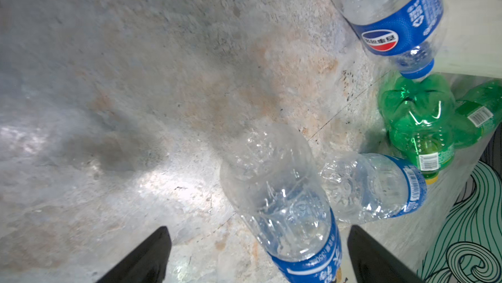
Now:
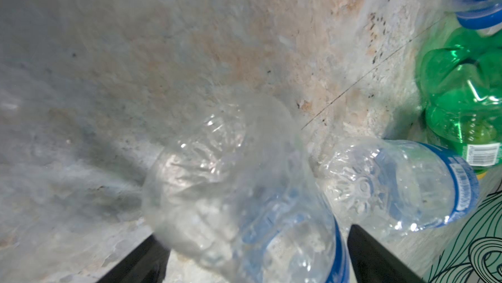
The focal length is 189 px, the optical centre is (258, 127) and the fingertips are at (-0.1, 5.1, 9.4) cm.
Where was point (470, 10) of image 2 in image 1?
[404, 70]
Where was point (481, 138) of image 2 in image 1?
[426, 150]
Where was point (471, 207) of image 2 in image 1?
[422, 200]
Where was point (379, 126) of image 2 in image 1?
[356, 144]
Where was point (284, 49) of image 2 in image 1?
[291, 95]
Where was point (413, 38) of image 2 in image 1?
[373, 83]
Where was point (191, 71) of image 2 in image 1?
[237, 112]
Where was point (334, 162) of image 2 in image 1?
[325, 170]
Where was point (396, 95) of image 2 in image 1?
[365, 122]
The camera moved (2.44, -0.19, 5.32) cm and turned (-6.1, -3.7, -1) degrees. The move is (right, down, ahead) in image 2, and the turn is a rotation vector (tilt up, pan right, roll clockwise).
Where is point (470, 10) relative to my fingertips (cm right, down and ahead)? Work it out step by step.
In image 1: (404, 70)
Lens distortion: small
With the camera's turn undone = (404, 70) rotated by (6.1, 3.7, 1) degrees = (432, 46)
Parallax in x = 432 - 470 = -38 px
Pixels from centre = 432 - 258 = 174 px
Depth = (focal length * move right - pixels from centre * move ahead) / parallax = (189 * 2.44 - 174 * 5.32) / (-38) = (461.16 - 925.68) / (-38) = -464.52 / (-38) = 12.2 cm
Right of the camera ≈ 13.7 cm
Down from the camera ≈ -7.1 cm
Offset = (right, down, depth) - fingertips = (13.7, -7.1, 12.2) - (-0.1, 5.1, 9.4) = (13.8, -12.2, 2.8) cm
Is that point where the fingertips would close? no
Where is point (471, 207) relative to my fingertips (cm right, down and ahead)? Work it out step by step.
In image 1: (422, 200)
Lens distortion: small
With the camera's turn undone = (422, 200) rotated by (6.1, 3.7, 1) degrees = (437, 184)
Parallax in x = 437 - 471 = -34 px
Pixels from centre = 437 - 258 = 179 px
Depth = (focal length * move right - pixels from centre * move ahead) / parallax = (189 * 2.44 - 179 * 5.32) / (-34) = (461.16 - 952.28) / (-34) = -491.12 / (-34) = 14.4 cm
Right of the camera ≈ 16.3 cm
Down from the camera ≈ 5.7 cm
Offset = (right, down, depth) - fingertips = (16.3, 5.7, 14.4) - (-0.1, 5.1, 9.4) = (16.4, 0.6, 5.0) cm
Is that point where the fingertips would close? no
